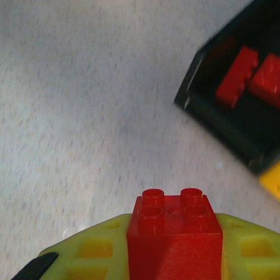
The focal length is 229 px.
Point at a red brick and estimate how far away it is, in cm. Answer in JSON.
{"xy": [174, 230], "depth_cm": 7.1}
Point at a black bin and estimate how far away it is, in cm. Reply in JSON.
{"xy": [218, 125], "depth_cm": 23.4}
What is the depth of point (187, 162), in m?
0.267
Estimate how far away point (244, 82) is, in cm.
25.1
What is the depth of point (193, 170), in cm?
26.4
